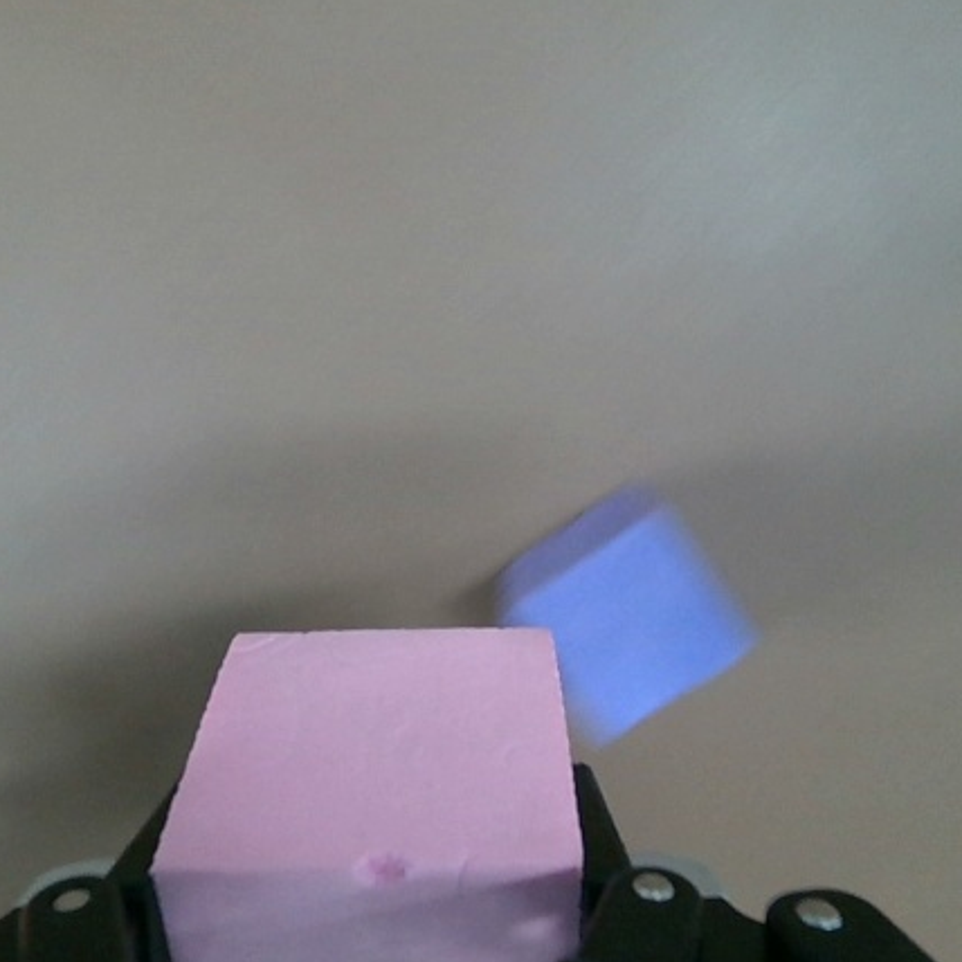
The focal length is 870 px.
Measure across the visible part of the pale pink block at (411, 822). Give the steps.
Actual size ≈ 6.0 cm
Endpoints: (167, 822), (576, 822)
Size in the image = 576 - 167 = 409 px
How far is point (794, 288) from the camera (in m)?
0.325
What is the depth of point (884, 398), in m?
0.329
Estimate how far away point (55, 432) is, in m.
0.346
